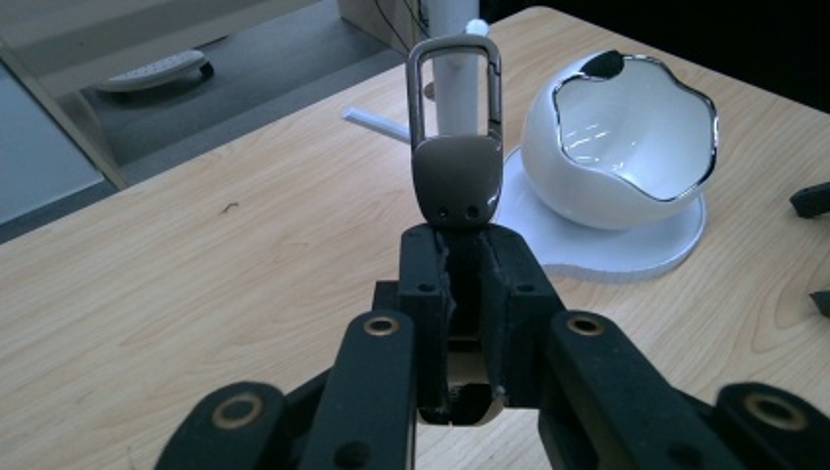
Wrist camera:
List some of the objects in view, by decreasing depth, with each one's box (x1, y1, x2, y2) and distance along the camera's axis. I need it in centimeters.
white power strip: [96, 49, 213, 92]; 156.5 cm
white ceramic bowl: [521, 51, 718, 229]; 35.5 cm

